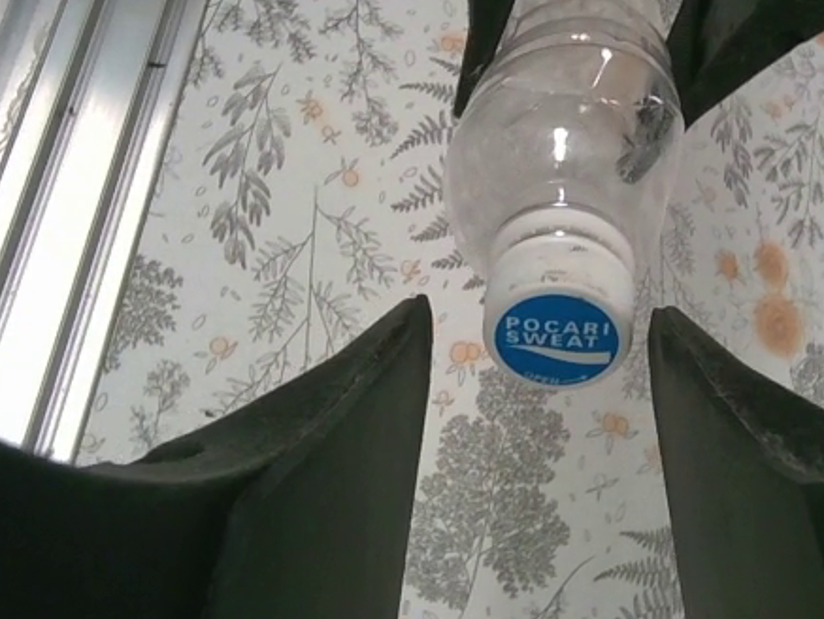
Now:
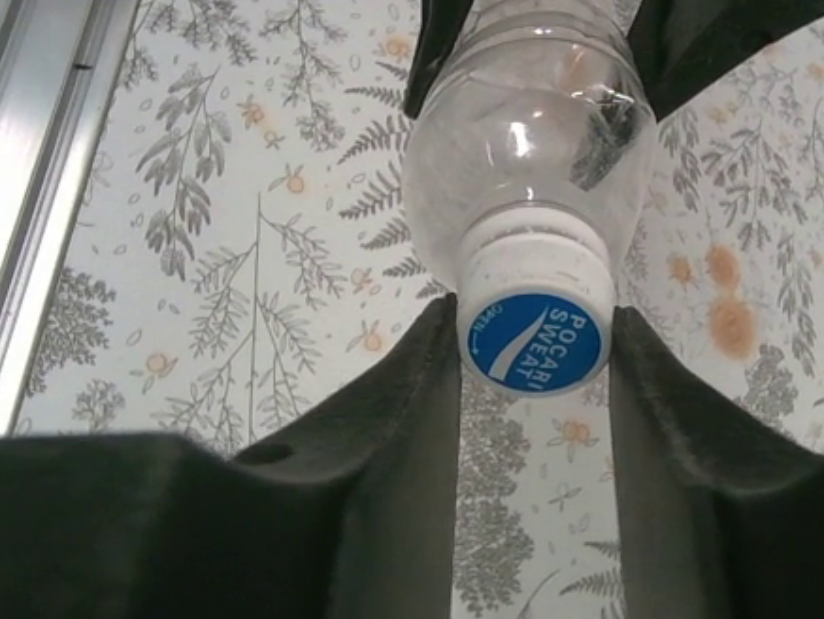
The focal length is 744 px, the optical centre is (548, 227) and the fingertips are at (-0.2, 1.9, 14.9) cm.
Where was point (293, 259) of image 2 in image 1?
[346, 250]
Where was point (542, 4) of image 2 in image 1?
[578, 9]
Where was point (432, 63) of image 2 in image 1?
[475, 68]
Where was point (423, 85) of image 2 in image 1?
[466, 89]
